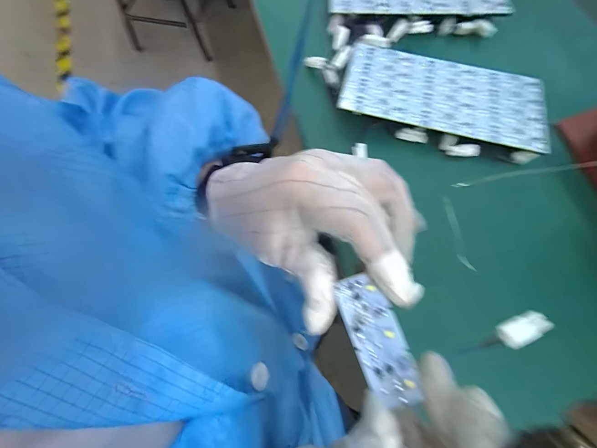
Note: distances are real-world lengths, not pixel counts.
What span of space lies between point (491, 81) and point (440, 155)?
9.8 centimetres

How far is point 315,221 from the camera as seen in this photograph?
14.0 centimetres

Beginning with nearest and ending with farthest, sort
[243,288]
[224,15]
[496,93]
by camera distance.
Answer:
[243,288], [496,93], [224,15]

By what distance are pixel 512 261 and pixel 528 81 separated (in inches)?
7.61

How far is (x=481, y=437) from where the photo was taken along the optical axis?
11.2 cm

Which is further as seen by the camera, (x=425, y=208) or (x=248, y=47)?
(x=248, y=47)

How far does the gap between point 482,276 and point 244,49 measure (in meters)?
1.436

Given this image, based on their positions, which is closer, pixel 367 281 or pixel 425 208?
pixel 367 281

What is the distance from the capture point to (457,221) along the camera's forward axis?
0.260 metres

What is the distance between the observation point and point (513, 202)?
246mm

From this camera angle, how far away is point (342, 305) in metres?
0.146

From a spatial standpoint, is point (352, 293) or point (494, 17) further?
point (494, 17)

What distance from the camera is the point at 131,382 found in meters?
0.135

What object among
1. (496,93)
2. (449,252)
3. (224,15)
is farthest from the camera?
(224,15)

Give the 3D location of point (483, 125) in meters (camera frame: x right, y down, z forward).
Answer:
(0.173, -0.092, 0.266)

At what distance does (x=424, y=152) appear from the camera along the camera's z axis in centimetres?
28.2

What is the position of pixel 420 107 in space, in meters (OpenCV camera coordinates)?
(0.117, -0.112, 0.273)

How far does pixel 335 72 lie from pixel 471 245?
22.2cm

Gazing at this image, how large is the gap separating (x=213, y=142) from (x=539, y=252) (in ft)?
0.895

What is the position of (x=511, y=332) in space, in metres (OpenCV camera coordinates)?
(0.113, 0.058, 0.151)

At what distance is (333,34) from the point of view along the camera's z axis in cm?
32.3

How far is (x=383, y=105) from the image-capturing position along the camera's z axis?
27.3 cm

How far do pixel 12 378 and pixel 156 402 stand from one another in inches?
2.36
